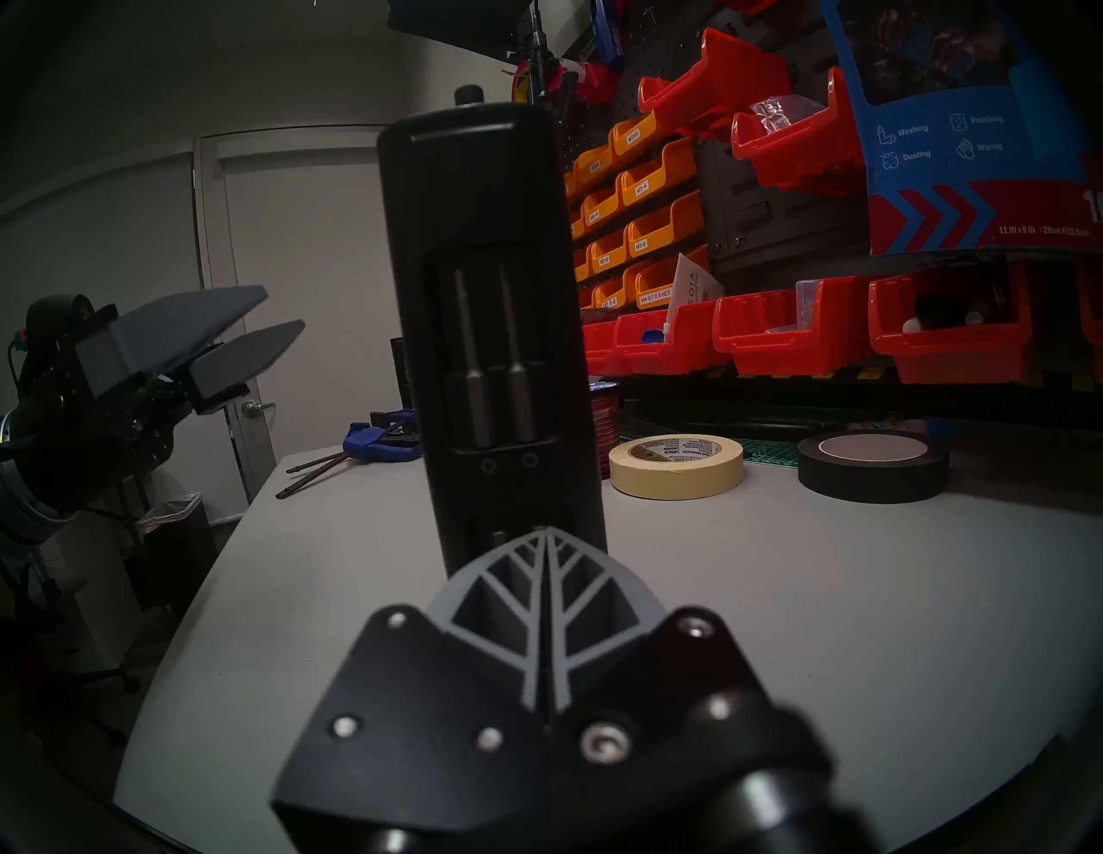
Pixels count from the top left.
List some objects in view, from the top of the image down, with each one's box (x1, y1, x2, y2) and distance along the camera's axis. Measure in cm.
red plastic bin: [638, 28, 790, 142], 34.8 cm
red plastic bin: [731, 67, 866, 197], 28.5 cm
orange plastic bin: [617, 139, 697, 207], 52.3 cm
white door: [222, 147, 401, 461], 205.3 cm
orange plastic bin: [625, 190, 704, 258], 60.5 cm
orange plastic bin: [587, 227, 628, 275], 65.7 cm
orange plastic bin: [636, 244, 710, 309], 61.8 cm
orange plastic bin: [573, 248, 590, 283], 78.7 cm
red plastic bin: [712, 277, 873, 376], 30.6 cm
red plastic bin: [614, 301, 729, 374], 44.1 cm
red plastic bin: [583, 320, 632, 376], 54.2 cm
blue clamp: [343, 425, 422, 462], 60.7 cm
black tape roll: [798, 430, 949, 504], 25.9 cm
beige masking tape roll: [609, 434, 743, 500], 31.8 cm
green cutting mat: [620, 435, 798, 468], 38.8 cm
black trash can: [137, 493, 217, 619], 158.7 cm

